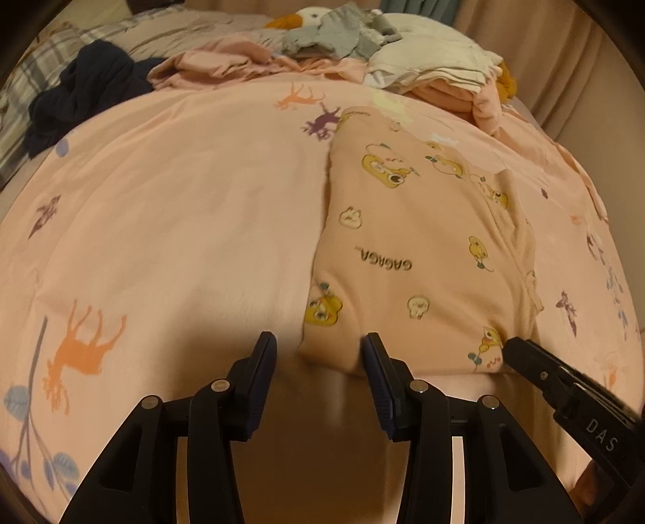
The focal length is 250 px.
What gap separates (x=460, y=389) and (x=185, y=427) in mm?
137

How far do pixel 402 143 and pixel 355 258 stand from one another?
133 mm

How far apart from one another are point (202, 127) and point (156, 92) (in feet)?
0.660

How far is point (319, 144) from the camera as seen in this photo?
0.222 meters

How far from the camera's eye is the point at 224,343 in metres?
0.112

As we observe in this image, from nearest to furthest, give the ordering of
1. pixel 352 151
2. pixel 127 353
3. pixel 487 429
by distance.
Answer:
pixel 487 429 < pixel 127 353 < pixel 352 151

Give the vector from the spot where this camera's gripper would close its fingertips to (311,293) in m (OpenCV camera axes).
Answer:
(-0.005, -0.026, 0.001)

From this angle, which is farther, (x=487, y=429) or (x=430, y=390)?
(x=430, y=390)

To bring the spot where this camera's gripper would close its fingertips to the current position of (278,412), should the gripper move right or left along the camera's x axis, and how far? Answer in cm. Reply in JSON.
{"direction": "left", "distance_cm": 1.9}

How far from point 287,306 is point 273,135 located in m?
0.185

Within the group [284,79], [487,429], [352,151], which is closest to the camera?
[487,429]

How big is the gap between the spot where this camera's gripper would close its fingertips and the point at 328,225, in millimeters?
67

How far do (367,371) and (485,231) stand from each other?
0.141m

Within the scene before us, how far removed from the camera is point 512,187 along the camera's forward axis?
0.182 meters

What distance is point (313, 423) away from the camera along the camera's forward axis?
0.330ft

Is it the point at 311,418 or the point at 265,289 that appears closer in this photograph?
the point at 311,418

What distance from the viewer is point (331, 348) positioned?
114mm

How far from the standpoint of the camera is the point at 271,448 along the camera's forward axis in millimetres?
91

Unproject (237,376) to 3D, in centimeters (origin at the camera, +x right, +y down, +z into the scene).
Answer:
(-3.1, 3.7, 8.2)

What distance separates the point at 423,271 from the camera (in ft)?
0.442

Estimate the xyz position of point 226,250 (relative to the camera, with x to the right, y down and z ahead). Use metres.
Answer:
(-0.057, -0.016, 0.140)

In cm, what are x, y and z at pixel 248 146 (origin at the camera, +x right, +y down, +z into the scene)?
(-6.8, -12.1, 20.2)

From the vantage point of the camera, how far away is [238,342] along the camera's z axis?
0.370ft

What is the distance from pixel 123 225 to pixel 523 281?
298 mm

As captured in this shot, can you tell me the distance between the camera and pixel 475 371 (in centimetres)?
11.8

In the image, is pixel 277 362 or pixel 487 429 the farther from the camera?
pixel 277 362

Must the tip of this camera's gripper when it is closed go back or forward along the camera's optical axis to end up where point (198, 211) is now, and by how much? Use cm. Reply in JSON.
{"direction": "forward", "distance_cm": 2.2}
